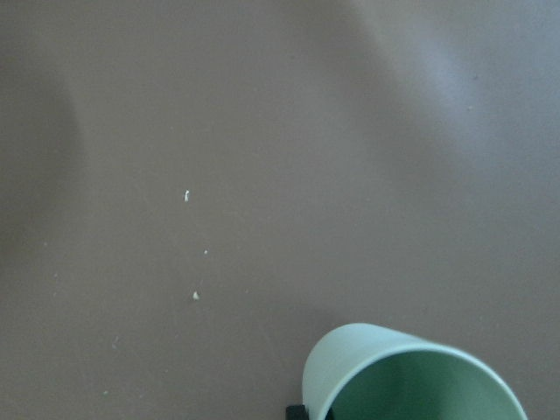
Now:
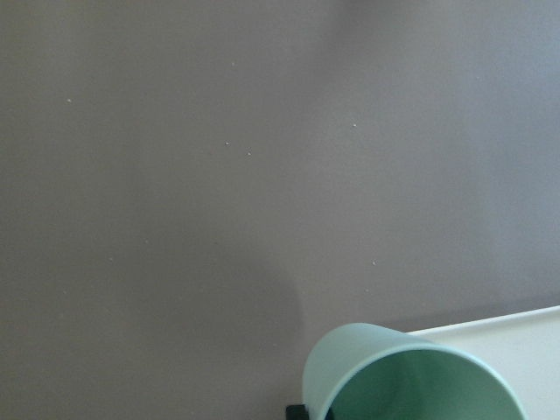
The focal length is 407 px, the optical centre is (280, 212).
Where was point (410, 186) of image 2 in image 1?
out of view
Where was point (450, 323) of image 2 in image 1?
out of view
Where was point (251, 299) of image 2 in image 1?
out of view
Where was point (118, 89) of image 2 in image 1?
[498, 89]
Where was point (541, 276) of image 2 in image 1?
out of view
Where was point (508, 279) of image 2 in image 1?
out of view
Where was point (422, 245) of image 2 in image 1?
out of view
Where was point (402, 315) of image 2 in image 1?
out of view
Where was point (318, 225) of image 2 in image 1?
out of view
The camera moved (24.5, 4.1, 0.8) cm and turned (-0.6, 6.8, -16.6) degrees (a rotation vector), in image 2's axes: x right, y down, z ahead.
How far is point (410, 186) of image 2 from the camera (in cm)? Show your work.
Match in image 1: out of view, so can't triangulate
Depth ≈ 31.5 cm
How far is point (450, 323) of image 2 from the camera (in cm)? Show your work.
Match in image 1: out of view, so can't triangulate
Depth ≈ 29.4 cm
